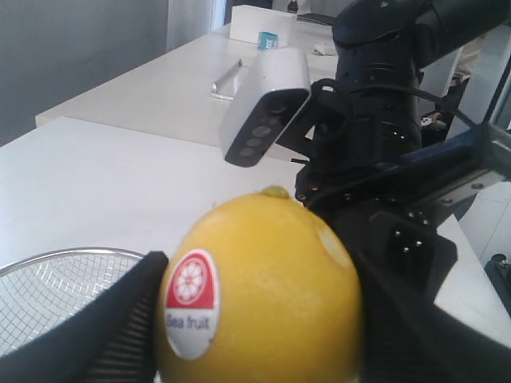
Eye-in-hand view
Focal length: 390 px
(1) Quick question, how long is the sticker located at 192,302?
Solution: 0.023 m.
(2) From the camera, how far is the lemon located at 259,301?
A: 0.127 m
B: 0.082 m
Solution: B
(3) The sticker located at 192,302 — depth?
A: 0.131 m
B: 0.315 m
C: 0.203 m
D: 0.084 m
Solution: D
